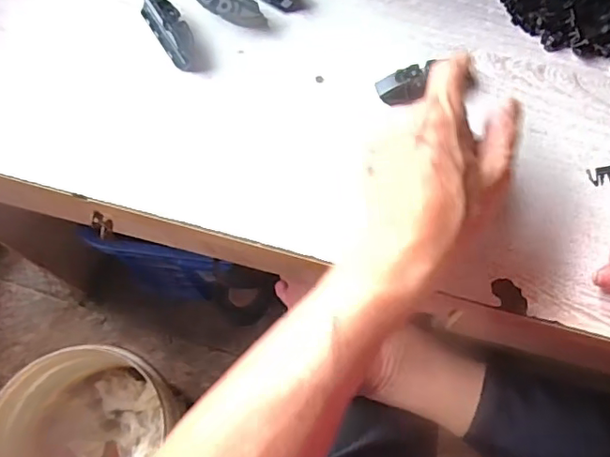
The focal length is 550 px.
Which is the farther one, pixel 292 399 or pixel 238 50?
pixel 238 50

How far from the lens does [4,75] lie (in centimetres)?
41.7

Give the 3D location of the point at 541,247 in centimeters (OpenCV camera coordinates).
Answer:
(16.3, 1.3, 36.6)

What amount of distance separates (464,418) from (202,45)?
1.341 feet

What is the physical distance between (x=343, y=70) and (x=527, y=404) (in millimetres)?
349

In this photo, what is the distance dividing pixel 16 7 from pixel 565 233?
448 mm

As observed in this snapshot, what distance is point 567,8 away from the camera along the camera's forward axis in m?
0.412

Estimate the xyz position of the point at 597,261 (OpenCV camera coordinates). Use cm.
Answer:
(19.9, 2.3, 36.1)

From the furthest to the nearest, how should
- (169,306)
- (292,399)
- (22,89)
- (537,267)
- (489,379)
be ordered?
1. (169,306)
2. (489,379)
3. (22,89)
4. (537,267)
5. (292,399)

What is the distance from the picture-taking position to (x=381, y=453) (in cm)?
52.3

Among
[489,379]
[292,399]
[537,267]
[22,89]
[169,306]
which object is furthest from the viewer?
[169,306]

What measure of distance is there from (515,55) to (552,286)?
0.617 feet

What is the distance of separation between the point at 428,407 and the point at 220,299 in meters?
0.376

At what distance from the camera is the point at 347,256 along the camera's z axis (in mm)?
338

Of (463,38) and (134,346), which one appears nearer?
(463,38)

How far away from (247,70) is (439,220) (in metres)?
0.210

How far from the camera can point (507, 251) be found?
0.362m

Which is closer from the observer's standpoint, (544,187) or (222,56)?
(544,187)

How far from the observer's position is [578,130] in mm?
398

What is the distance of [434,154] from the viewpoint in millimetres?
301

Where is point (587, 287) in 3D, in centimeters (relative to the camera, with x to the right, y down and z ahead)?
(18.9, 4.0, 35.6)

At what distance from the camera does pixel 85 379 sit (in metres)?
1.032

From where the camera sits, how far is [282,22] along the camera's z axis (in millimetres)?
435
